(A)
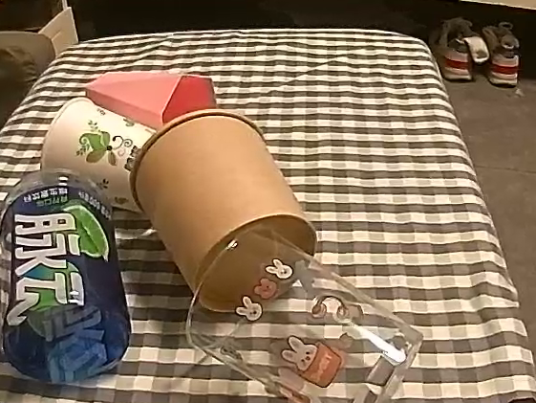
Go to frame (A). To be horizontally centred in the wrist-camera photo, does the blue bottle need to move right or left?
Right
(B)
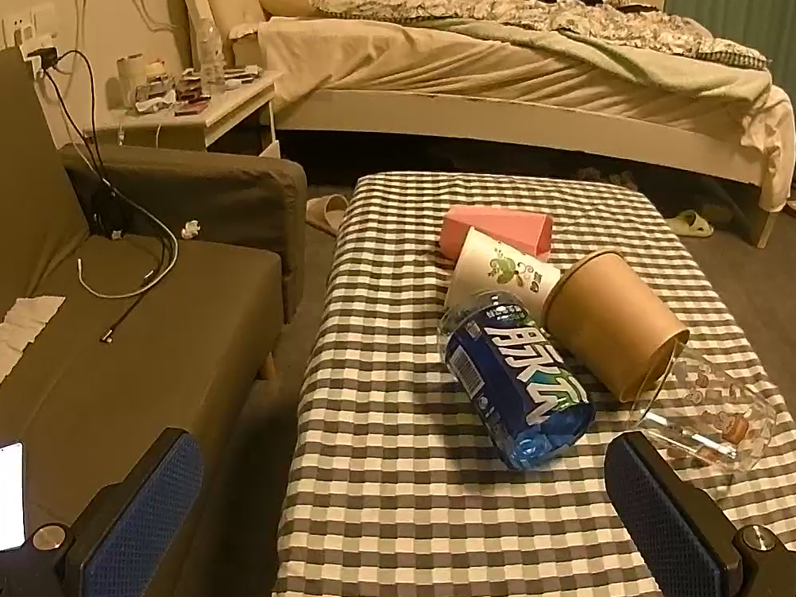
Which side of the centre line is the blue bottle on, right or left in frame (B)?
Right
